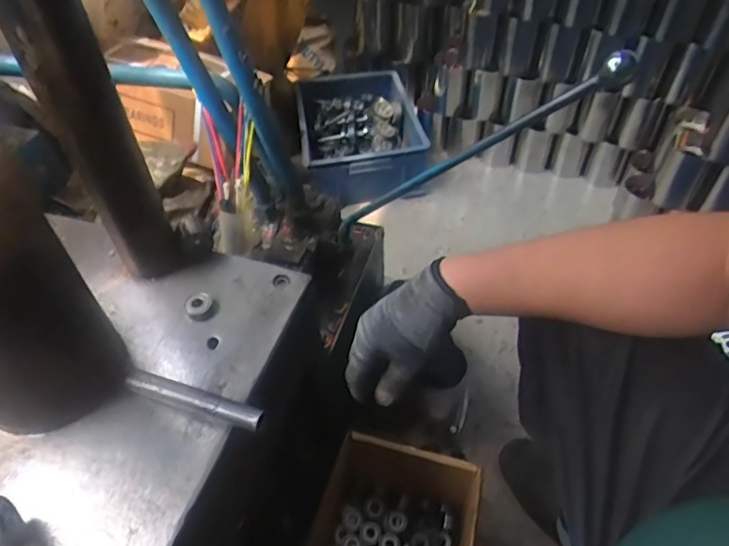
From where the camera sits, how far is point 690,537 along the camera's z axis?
363 millimetres

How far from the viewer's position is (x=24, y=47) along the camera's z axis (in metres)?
0.414

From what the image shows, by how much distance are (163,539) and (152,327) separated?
0.715 ft

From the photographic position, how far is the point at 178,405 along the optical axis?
489mm

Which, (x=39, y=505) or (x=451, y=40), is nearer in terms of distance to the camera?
(x=39, y=505)

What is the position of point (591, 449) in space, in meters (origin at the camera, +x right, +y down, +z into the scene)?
(0.227, 0.177, 0.540)

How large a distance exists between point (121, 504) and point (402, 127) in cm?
113.6

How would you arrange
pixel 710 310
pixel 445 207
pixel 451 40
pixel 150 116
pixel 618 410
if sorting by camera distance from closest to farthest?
pixel 710 310, pixel 618 410, pixel 150 116, pixel 445 207, pixel 451 40

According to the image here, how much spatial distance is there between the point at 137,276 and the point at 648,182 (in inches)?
41.07

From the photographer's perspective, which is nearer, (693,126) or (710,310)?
(710,310)

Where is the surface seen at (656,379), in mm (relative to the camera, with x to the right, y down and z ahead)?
(261, 96, 481)

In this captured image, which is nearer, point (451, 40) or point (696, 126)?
point (696, 126)

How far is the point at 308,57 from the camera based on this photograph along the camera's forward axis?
4.776ft

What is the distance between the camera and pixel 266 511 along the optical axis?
77.6cm

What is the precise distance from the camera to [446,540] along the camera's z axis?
0.757 metres

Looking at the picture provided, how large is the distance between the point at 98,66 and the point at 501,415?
811 millimetres

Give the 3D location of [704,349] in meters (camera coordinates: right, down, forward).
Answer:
(0.288, 0.065, 0.456)

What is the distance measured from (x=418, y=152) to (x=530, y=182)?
32.7 cm

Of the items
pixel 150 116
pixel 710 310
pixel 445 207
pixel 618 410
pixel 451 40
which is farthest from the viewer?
pixel 451 40

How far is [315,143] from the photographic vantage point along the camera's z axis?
1348mm

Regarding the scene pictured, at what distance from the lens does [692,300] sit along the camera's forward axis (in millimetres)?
437

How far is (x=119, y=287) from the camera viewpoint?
0.602m

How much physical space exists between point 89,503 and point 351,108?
1.129 meters
